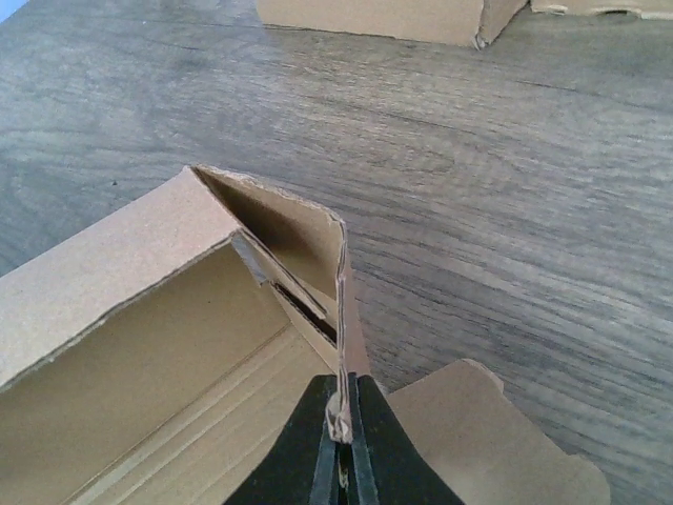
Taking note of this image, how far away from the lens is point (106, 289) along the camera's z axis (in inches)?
3.77

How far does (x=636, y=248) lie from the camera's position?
16.6cm

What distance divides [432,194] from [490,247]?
1.60 inches

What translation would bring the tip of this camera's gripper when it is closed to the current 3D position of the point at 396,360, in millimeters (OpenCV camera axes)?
(24, 10, 72)

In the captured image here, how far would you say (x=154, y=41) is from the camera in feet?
1.191

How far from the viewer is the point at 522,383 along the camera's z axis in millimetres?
151

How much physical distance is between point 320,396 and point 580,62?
24.0 cm

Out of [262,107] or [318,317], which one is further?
[262,107]

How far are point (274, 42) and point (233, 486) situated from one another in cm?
29.5

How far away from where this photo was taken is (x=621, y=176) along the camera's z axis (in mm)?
184

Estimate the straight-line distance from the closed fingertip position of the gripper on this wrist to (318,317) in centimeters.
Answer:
3.6

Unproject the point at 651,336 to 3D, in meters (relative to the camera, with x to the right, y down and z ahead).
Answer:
(0.116, 0.031, 0.148)

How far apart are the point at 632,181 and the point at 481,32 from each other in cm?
12.5

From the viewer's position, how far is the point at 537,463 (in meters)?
0.136

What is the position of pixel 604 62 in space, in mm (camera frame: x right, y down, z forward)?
(146, -103, 220)

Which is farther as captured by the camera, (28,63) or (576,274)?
(28,63)

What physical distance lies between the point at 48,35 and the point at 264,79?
1.002ft

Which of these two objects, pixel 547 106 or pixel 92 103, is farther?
pixel 92 103

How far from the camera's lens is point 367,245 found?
199mm

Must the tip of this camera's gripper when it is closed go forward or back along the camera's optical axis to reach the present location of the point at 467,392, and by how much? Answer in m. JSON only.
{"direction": "forward", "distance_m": 0.056}

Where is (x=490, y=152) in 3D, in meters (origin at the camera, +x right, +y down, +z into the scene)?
(0.080, -0.051, 0.209)

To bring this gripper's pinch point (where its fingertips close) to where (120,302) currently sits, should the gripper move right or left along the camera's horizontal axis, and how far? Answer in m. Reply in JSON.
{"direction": "left", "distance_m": 0.051}

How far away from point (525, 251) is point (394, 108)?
117 mm

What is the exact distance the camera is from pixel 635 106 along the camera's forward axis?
0.659 ft

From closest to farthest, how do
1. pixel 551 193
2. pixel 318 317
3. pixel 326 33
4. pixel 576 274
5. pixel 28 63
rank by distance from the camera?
pixel 318 317 < pixel 576 274 < pixel 551 193 < pixel 326 33 < pixel 28 63

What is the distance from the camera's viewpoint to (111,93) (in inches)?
13.17

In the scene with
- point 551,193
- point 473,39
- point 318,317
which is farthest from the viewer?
point 473,39
